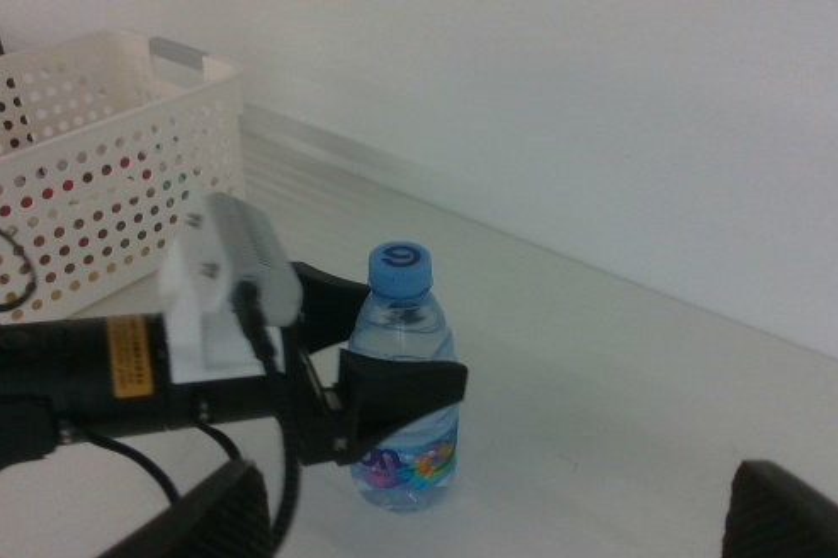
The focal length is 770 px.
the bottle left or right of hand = Left.
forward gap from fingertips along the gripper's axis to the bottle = 10 inches.
